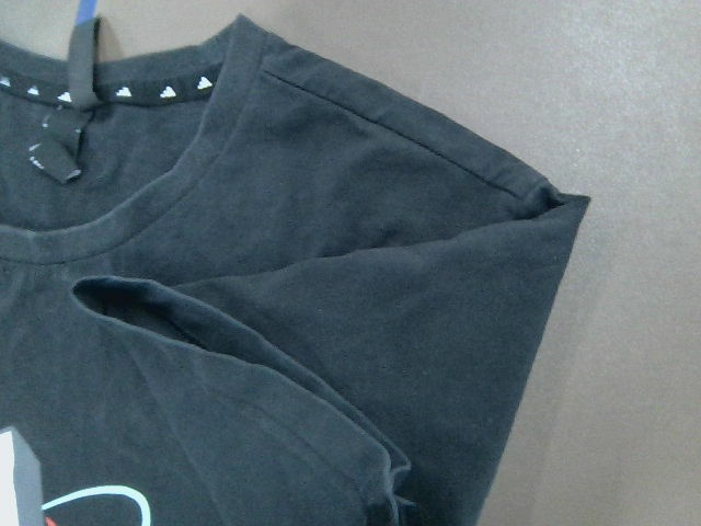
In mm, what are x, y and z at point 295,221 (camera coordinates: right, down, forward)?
(-24, -17, 213)

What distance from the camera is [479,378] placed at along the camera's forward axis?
7.29 inches

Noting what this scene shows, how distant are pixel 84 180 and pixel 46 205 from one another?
0.023 meters

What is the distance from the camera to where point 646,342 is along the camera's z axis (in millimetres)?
181

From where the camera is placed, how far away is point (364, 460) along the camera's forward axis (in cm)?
18.0

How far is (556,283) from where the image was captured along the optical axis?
182mm

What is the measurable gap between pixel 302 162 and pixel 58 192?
0.123m

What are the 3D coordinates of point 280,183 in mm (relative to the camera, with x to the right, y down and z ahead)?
(-30, -33, 217)

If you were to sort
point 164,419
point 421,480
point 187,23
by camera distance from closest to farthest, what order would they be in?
point 421,480
point 164,419
point 187,23

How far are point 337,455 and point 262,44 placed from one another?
0.563 ft

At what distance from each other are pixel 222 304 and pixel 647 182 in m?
0.173

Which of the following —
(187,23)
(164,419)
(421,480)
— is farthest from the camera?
(187,23)

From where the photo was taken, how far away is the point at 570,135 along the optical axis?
0.197 meters

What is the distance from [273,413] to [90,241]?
11.8cm

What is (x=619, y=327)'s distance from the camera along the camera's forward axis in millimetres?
183

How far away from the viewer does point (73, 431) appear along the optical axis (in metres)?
0.217

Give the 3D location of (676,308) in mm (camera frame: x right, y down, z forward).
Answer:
(116, 17, 180)

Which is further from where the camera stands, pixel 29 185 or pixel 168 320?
pixel 29 185

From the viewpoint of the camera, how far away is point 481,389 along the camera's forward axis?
0.184m

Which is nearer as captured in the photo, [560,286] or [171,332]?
[560,286]

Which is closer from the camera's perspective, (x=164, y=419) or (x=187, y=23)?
(x=164, y=419)

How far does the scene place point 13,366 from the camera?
9.13 inches

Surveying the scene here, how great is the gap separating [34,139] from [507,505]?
26.8 centimetres
